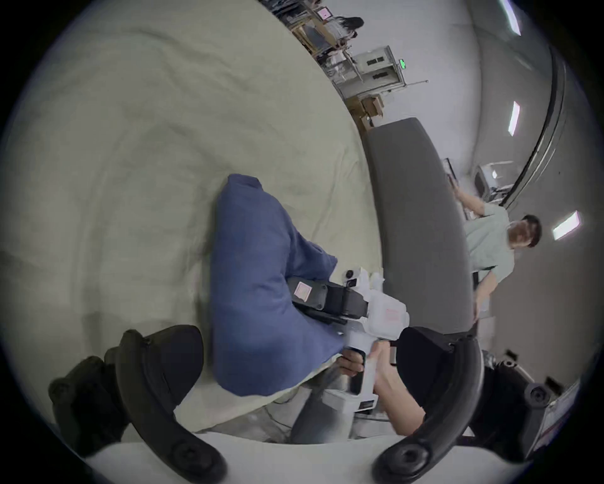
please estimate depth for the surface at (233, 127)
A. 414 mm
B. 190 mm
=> B
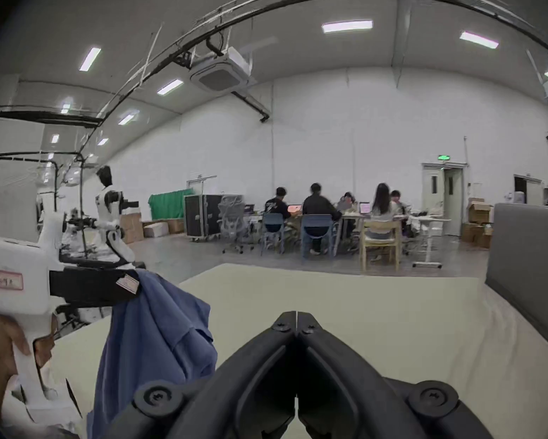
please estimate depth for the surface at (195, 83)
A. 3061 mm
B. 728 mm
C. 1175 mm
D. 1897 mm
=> A
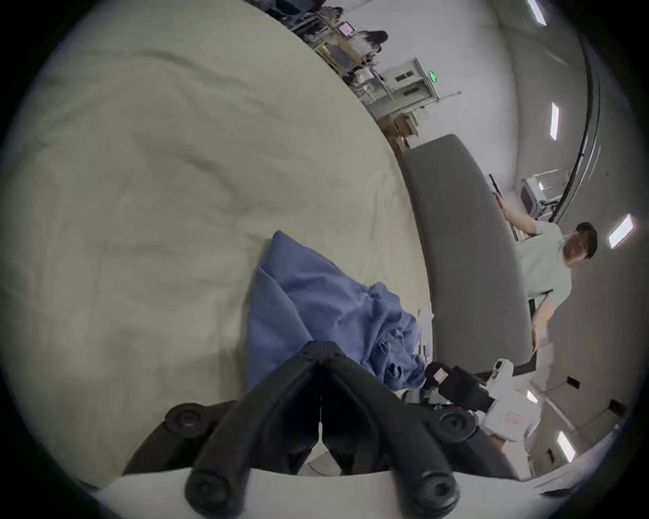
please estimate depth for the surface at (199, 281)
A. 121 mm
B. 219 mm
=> A
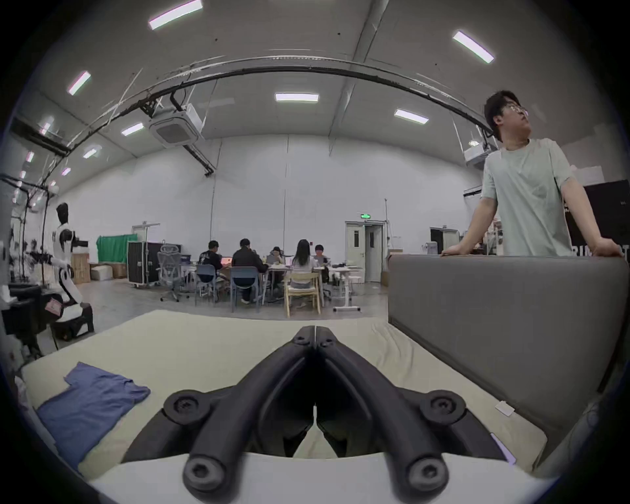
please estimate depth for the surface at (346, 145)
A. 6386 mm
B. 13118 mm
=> A
